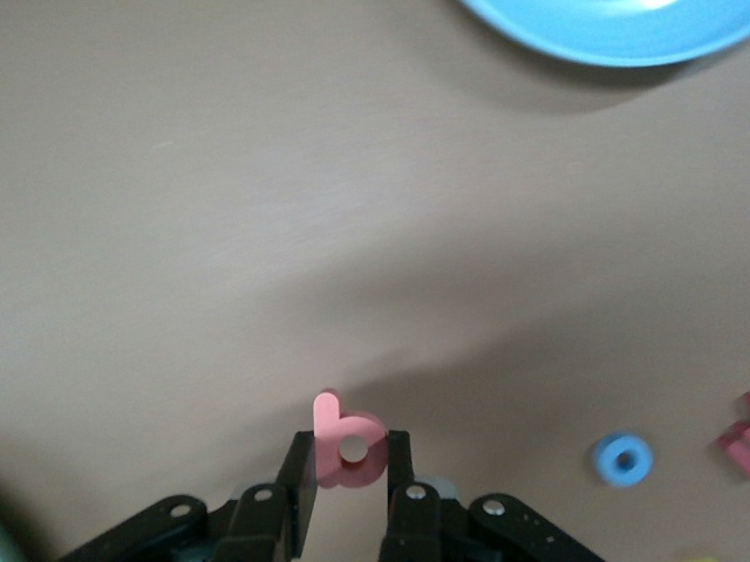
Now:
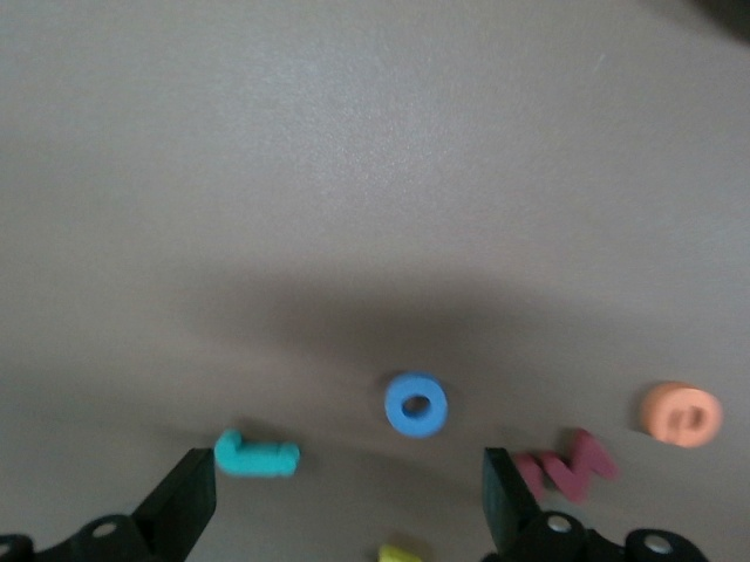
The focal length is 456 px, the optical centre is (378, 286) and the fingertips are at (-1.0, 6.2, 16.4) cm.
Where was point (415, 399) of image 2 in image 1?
[617, 455]
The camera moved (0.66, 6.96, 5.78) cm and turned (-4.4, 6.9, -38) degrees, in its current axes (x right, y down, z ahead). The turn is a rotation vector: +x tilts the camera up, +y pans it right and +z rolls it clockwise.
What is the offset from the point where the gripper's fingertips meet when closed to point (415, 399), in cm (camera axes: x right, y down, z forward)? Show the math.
Same point in image 1: (617, 455)
Lens distortion: small
Corrected for the turn = (617, 455) rotated by (4.4, -6.9, 38) degrees = (418, 499)
Shift in y = 499 - 399 = 100 px
Pixels from centre = 499 - 286 = 213 px
Depth = (focal length * move down - pixels from centre * move ahead) / shift = (456 * 6.96 - 213 * 5.78) / 100 = (3173.76 - 1231.14) / 100 = 1942.62 / 100 = 19.4 cm
Right of the camera = (x - centre x) * depth / focal length = (415 - 378) * 19.4 / 456 = 1.6 cm
Down from the camera = (y - centre y) * depth / focal length = (399 - 286) * 19.4 / 456 = 4.8 cm
Offset = (right, down, depth) - fingertips = (1.6, 4.8, 19.4) - (-1.0, 6.2, 16.4) = (2.6, -1.4, 3.0) cm
Between the fingers? no
